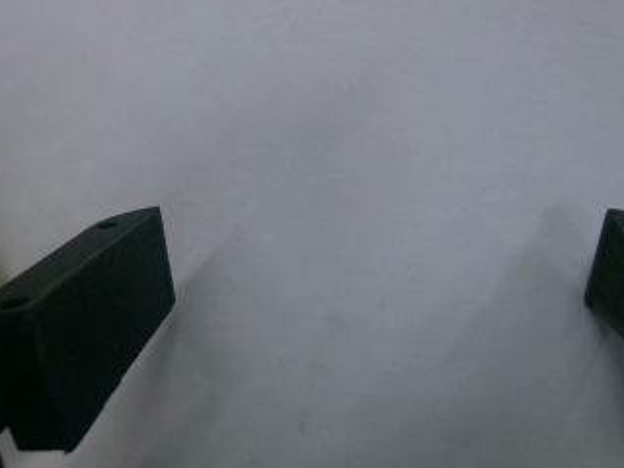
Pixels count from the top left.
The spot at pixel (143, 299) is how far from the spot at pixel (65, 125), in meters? 0.081 meters
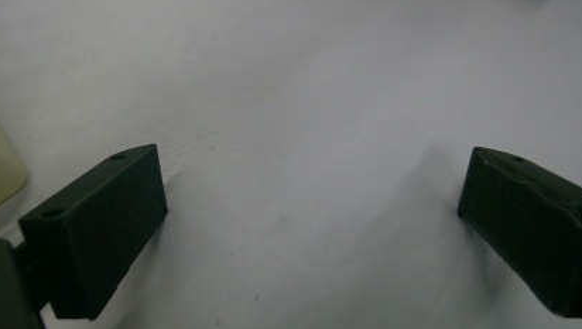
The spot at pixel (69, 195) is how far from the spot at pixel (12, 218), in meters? 0.056 meters
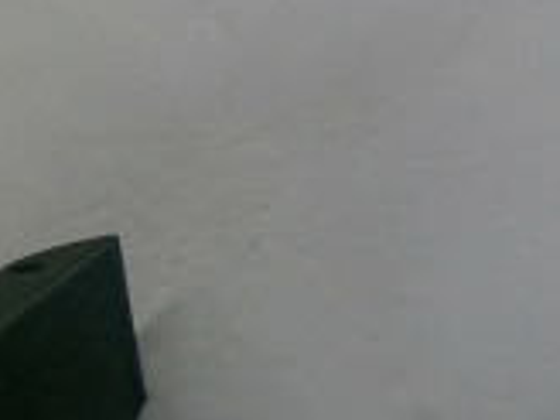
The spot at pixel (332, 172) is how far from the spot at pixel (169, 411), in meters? 0.041 meters
